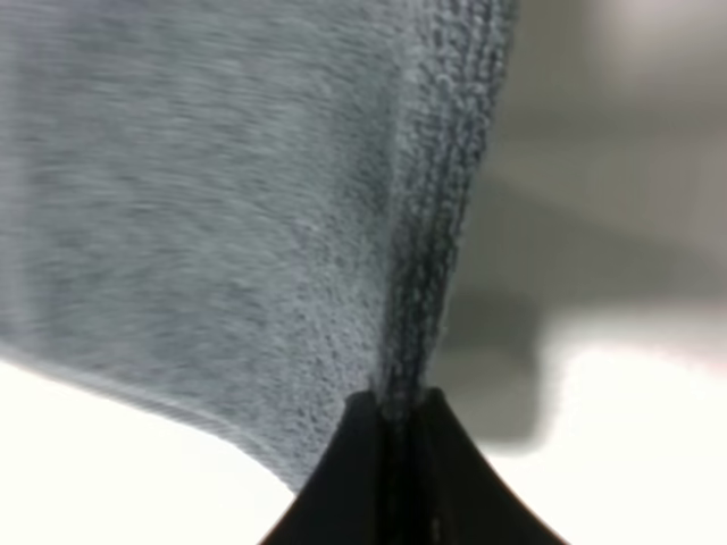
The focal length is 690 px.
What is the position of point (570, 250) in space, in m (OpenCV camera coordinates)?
(0.042, -0.004, 0.142)

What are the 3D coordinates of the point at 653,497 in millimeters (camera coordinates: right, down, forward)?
(63, 49, 152)

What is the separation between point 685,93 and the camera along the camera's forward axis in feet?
0.408

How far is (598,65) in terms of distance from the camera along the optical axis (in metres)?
0.129

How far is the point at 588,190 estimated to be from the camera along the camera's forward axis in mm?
136

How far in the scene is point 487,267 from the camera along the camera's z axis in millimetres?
150

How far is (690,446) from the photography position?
0.474 feet

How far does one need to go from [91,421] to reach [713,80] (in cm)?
19.4

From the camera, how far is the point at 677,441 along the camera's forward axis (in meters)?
0.145

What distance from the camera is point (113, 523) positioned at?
0.759 feet

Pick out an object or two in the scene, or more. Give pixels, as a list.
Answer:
- towel (228, 227)

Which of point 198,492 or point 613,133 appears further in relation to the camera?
point 198,492

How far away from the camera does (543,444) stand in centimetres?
15.8

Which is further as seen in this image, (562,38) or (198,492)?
(198,492)

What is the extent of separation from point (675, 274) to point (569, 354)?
0.090 ft

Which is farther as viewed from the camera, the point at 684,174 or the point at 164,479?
the point at 164,479

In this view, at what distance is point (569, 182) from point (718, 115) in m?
0.028
